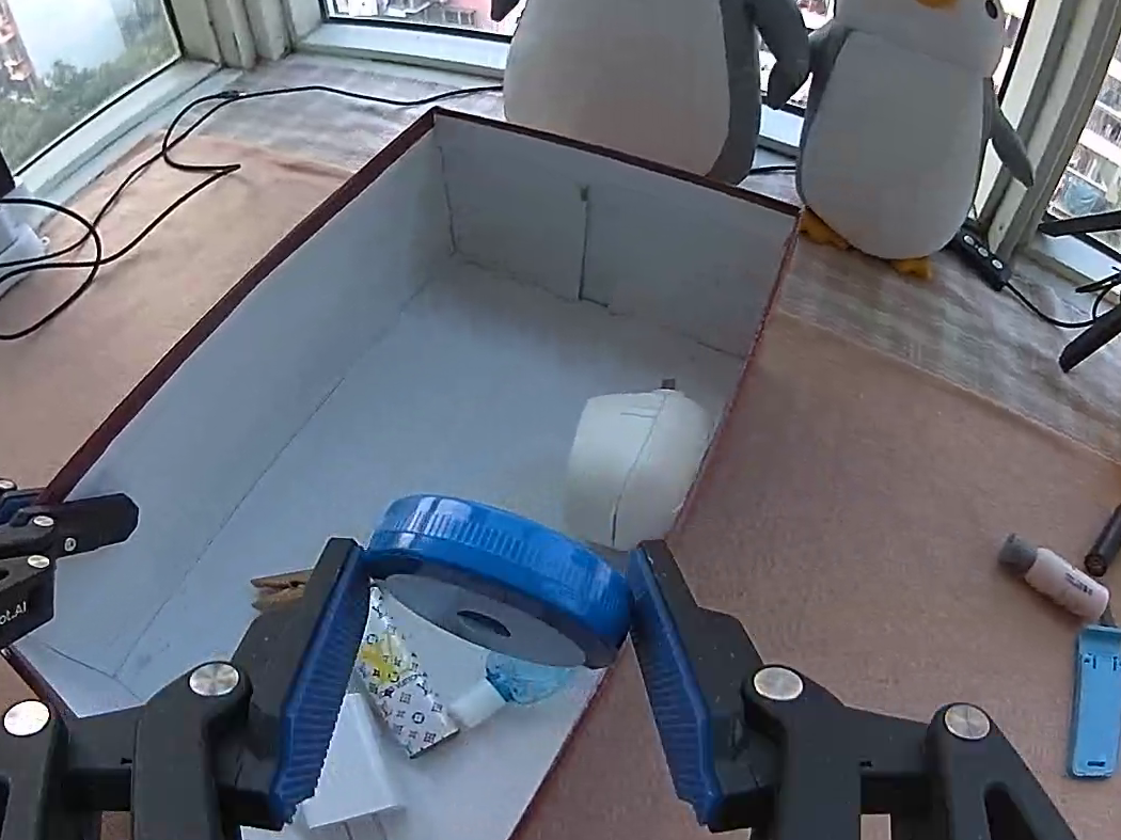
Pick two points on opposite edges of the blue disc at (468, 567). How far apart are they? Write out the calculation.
Real size ≈ 4.4 cm
Edges: (375, 530), (627, 631)
Size in pixels = sqrt((627 - 375)^2 + (631 - 530)^2) = 271 px
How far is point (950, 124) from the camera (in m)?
0.290
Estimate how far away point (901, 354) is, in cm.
33.4
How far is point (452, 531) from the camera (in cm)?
9.9
